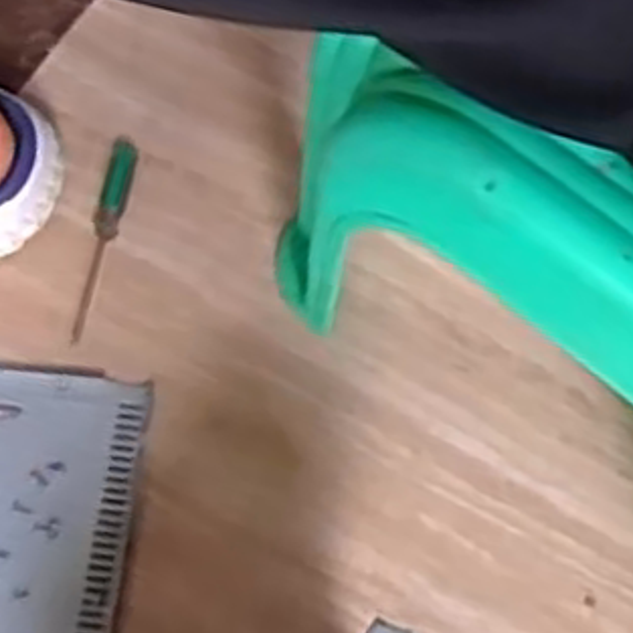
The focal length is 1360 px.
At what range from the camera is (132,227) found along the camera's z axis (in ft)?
2.342

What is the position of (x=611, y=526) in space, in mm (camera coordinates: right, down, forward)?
(140, 100, 643)

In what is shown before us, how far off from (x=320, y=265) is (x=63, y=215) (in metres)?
0.164

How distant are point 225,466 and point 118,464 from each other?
5.2 cm

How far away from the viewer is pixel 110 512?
2.125ft

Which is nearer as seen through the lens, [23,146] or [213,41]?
[23,146]

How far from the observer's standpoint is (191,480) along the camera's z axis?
65.2cm

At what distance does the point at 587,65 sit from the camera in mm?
424

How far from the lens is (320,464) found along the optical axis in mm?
657

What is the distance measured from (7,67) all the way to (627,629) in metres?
0.444

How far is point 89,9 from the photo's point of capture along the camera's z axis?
0.783m

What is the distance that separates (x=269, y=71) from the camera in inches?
29.77

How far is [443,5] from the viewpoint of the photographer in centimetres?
43.2

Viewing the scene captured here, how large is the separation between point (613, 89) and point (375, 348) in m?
0.280

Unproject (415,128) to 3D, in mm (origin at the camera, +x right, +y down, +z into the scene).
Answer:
(36, -69, 499)

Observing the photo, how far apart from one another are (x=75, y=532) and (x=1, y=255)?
15.2 centimetres

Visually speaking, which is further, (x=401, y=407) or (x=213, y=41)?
(x=213, y=41)

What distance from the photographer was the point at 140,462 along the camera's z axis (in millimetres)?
658

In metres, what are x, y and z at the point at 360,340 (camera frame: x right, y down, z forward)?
(0.022, 0.012, 0.685)

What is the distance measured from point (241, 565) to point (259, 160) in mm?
221

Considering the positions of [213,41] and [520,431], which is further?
[213,41]
